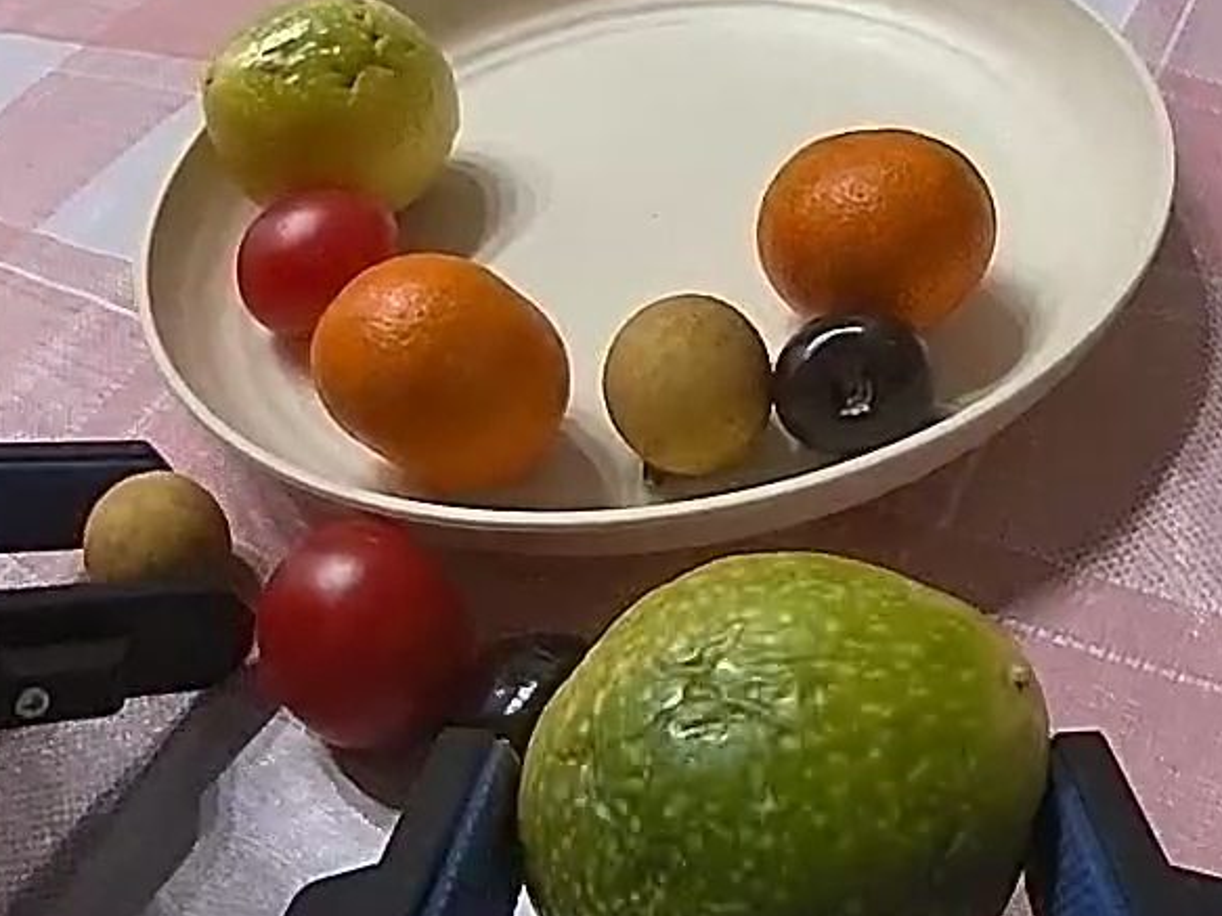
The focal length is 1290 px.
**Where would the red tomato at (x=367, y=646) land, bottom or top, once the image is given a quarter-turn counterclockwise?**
bottom

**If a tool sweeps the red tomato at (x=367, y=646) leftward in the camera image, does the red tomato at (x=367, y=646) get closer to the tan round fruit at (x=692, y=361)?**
no

